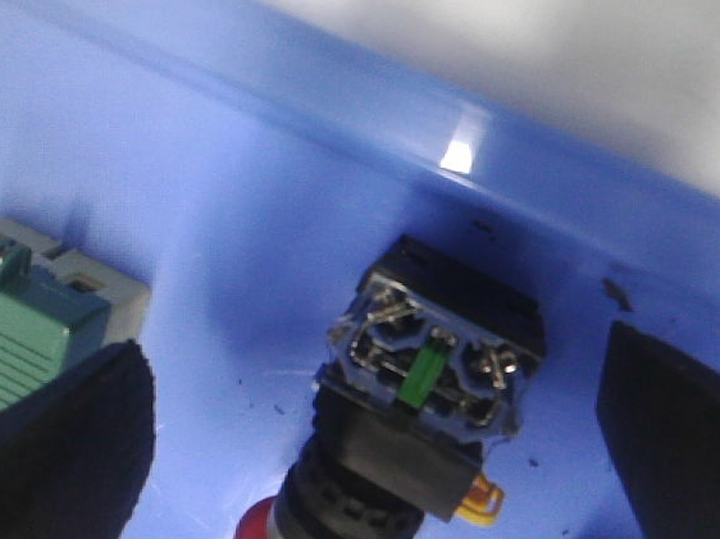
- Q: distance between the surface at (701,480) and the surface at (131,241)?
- Best guess: 13.0 centimetres.
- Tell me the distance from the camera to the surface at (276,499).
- Maybe 13.6 centimetres.
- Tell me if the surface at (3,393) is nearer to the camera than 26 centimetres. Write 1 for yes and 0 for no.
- 1
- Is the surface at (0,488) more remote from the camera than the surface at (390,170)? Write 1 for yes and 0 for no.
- 0
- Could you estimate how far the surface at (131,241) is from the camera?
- Close to 15.6 centimetres.
